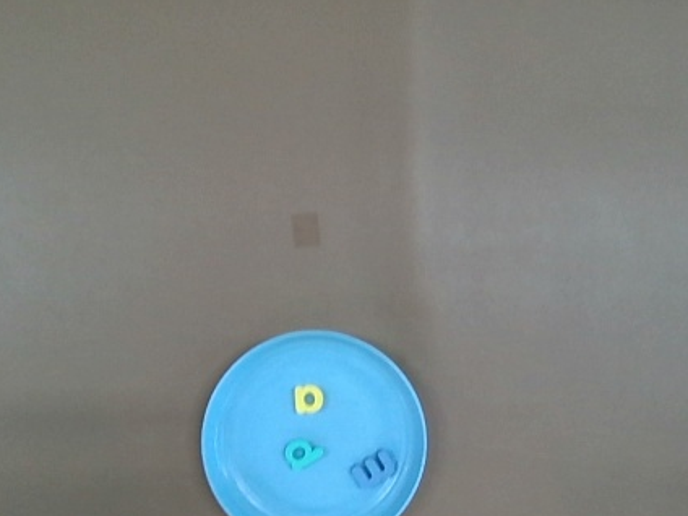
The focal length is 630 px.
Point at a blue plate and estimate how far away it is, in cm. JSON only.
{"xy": [315, 468], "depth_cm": 57.2}
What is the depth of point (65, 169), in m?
0.561
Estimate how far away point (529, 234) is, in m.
0.568
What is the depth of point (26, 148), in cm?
56.0
